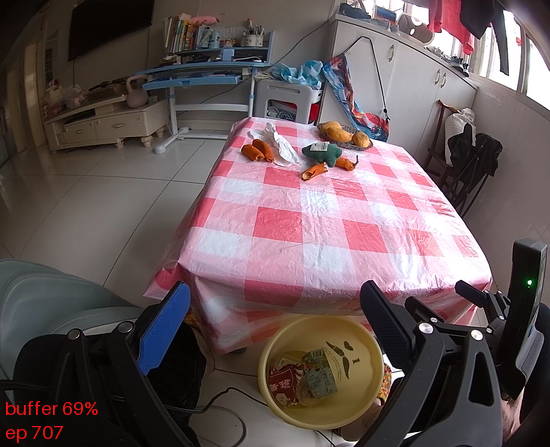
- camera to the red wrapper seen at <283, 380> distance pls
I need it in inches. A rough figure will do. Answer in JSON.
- {"answer_in": 15}
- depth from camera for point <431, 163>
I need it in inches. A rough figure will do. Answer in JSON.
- {"answer_in": 48}
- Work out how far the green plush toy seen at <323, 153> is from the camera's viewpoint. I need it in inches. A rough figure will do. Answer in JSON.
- {"answer_in": 14}
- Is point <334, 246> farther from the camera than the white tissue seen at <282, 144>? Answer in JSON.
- {"answer": false}
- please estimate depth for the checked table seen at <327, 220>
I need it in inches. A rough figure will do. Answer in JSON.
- {"answer_in": 11}
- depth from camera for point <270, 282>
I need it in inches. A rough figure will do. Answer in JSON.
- {"answer_in": 8}
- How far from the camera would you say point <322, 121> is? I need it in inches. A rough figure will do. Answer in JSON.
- {"answer_in": 48}
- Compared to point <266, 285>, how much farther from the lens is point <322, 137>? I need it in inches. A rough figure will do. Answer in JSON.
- {"answer_in": 12}
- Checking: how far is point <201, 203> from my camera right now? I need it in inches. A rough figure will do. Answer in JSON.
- {"answer_in": 10}
